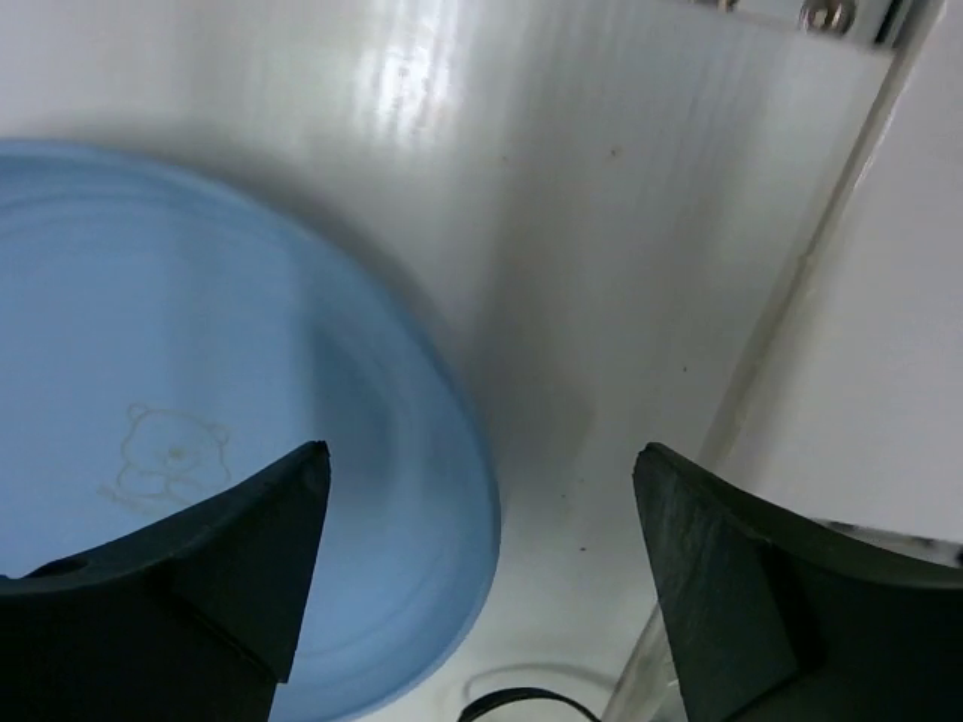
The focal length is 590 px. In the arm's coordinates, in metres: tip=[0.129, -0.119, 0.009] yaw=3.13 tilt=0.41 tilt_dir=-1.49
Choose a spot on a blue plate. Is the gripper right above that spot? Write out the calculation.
Blue plate: pixel (188, 337)
Going straight down, the gripper lands at: (484, 420)
Offset right in the picture: about -0.081 m
Offset up in the picture: about 0.022 m
Picture right, in the arm's axes = (cos(yaw), sin(yaw)) = (cos(3.13), sin(3.13)) = (-1.000, 0.012)
Picture up, in the arm's axes = (-sin(yaw), cos(yaw)) = (-0.012, -1.000)
Move = offset right * picture right + offset up * picture up = -0.081 * (-1.000, 0.012) + 0.022 * (-0.012, -1.000) = (0.081, -0.023) m
New position = tip + move = (0.129, -0.119) + (0.081, -0.023) = (0.210, -0.142) m
Length of the move = sqrt(0.081^2 + (-0.023)^2) = 0.084 m
Lined up (within 0.02 m)? 0.084 >= 0.02, so no
